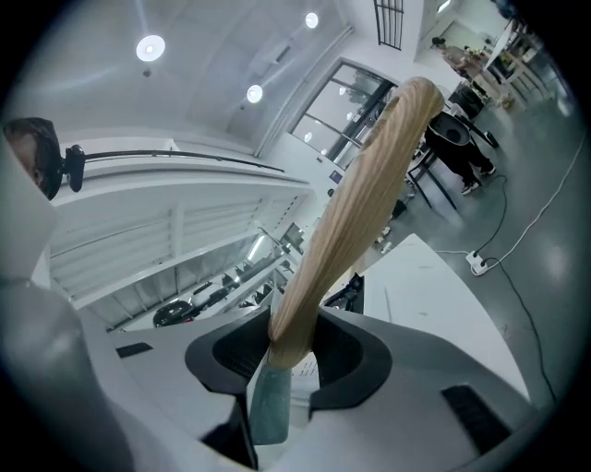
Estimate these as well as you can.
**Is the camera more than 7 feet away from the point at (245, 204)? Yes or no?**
Yes.

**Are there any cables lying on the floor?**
Yes, there are cables lying on the floor on the right.

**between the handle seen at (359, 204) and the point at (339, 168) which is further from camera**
point at (339, 168)

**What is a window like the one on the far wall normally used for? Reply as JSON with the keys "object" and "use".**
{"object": "window", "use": "letting in daylight and seeing through a wall"}

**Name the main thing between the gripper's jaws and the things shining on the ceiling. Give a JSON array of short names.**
["wooden handle", "ceiling lights"]

